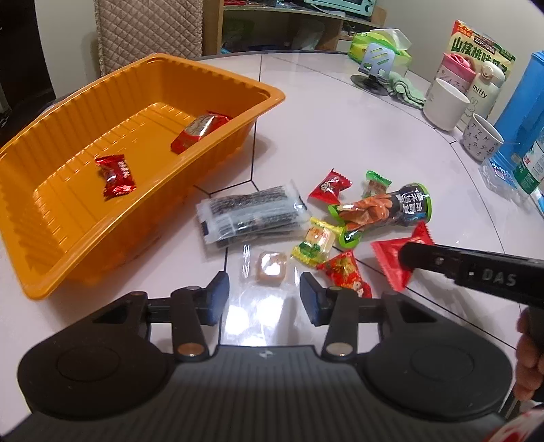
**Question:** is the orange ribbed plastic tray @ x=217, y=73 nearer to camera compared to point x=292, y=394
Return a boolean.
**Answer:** false

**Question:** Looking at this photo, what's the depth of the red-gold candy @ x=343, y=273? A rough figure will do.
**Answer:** 18 cm

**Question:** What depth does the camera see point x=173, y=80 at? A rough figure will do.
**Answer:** 29 cm

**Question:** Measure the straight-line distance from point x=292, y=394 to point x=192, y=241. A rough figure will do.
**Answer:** 17 cm

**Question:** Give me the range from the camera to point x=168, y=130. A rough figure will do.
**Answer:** 28 cm

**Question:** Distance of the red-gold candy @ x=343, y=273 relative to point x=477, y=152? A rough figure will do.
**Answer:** 42 cm

